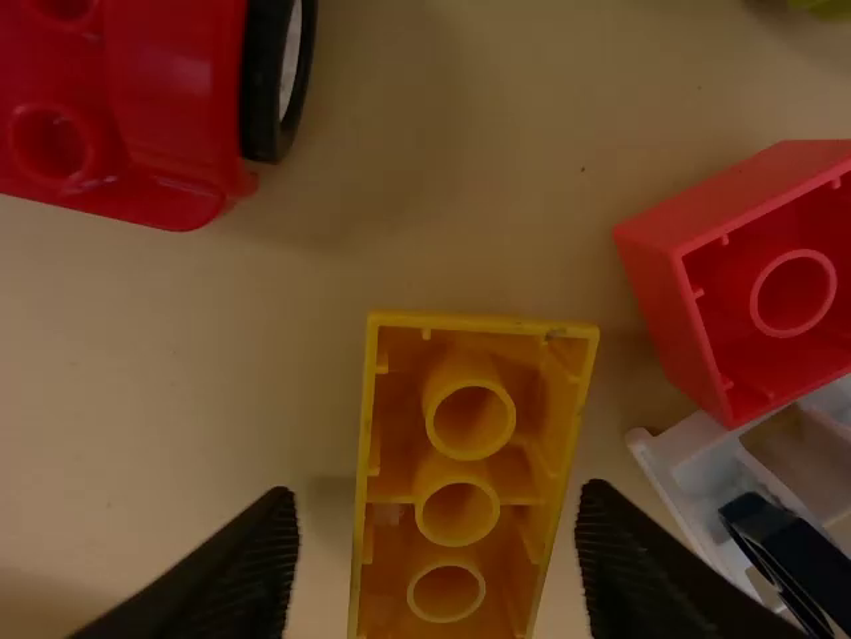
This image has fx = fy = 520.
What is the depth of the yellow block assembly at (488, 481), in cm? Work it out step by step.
Actual span ≈ 3.3 cm
Edges: (358, 473), (565, 487)
Span in pixels = √((565 - 358)² + (487 - 473)²) = 207 px
Distance = focal length · actual span / span in pixels = 520 · 3.3 / 207 = 8.3 cm
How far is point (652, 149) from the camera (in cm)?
8.8
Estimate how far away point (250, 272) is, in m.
0.087
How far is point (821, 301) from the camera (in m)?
0.075
